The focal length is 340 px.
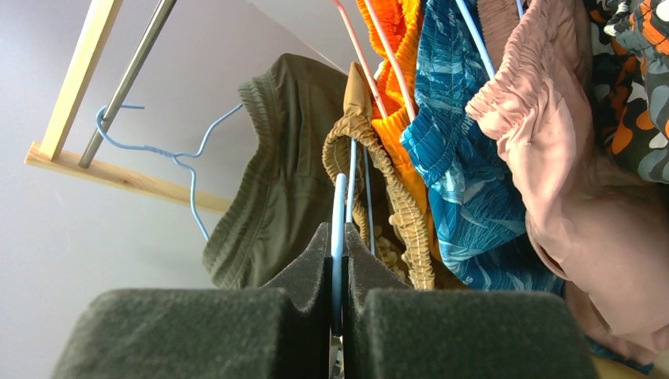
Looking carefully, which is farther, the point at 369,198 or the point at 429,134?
the point at 369,198

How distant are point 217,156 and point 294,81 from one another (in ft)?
0.877

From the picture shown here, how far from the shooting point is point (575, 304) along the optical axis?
410 mm

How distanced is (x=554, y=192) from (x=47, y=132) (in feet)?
1.443

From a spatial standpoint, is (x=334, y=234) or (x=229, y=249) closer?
(x=334, y=234)

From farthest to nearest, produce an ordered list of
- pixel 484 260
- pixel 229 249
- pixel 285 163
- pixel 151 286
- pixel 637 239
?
pixel 151 286, pixel 285 163, pixel 229 249, pixel 484 260, pixel 637 239

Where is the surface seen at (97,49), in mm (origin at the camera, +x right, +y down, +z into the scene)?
(-197, -118, 274)

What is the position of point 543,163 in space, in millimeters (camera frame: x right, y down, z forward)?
(110, -17, 184)

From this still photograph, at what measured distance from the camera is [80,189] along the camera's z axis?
1.721 feet

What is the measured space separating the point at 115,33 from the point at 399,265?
594 mm

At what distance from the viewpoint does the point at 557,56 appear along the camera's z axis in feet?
0.802

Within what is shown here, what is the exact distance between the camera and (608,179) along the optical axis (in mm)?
304

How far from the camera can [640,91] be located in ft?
0.769

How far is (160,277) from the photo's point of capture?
1.941 feet

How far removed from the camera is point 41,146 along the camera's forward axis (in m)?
0.352

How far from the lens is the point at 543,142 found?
18.7 cm

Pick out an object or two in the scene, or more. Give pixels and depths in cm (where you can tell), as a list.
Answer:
- spare blue hanger (158, 151)
- rail (134, 71): 29.6 cm

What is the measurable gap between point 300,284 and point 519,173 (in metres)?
0.154
